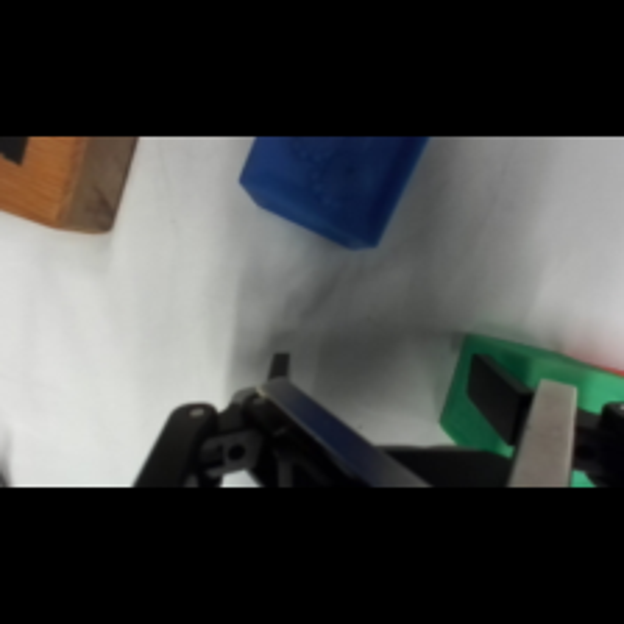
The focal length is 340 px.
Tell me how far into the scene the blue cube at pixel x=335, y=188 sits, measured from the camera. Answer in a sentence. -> The estimated depth of the blue cube at pixel x=335, y=188 from the camera is 11.8 centimetres.
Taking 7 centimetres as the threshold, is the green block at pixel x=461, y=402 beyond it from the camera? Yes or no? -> yes
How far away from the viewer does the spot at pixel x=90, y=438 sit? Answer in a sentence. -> The camera sees the spot at pixel x=90, y=438 at a depth of 18.0 centimetres.
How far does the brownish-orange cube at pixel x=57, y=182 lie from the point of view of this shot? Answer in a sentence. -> The estimated depth of the brownish-orange cube at pixel x=57, y=182 from the camera is 12.6 centimetres.
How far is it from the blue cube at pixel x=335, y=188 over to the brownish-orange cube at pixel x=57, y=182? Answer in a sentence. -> The estimated distance from the brownish-orange cube at pixel x=57, y=182 to the blue cube at pixel x=335, y=188 is 10.4 centimetres.
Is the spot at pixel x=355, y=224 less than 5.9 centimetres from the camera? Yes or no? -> no
